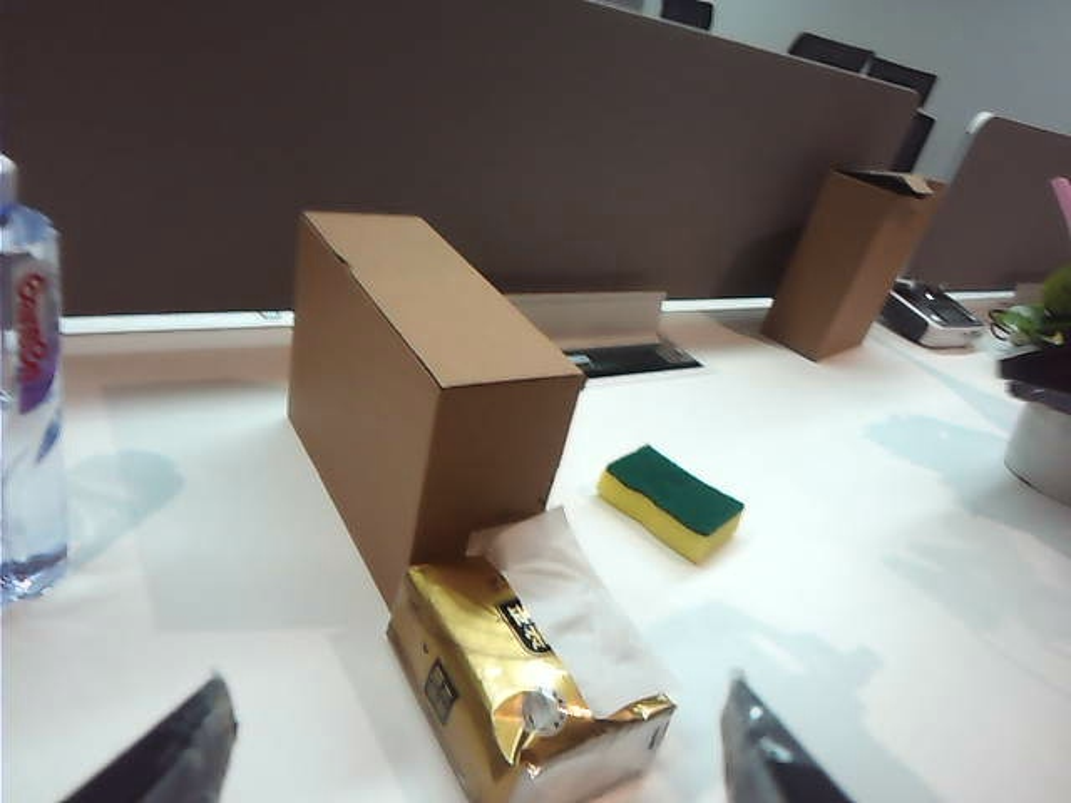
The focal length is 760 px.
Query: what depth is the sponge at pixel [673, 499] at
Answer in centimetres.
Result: 60.9
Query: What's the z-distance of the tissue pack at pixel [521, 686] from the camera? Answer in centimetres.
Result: 37.1
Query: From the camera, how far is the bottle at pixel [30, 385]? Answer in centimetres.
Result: 35.3
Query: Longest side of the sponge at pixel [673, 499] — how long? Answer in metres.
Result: 0.112
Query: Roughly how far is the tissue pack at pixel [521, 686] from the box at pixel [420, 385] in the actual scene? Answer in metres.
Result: 0.159
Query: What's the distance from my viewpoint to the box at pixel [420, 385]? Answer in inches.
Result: 15.6
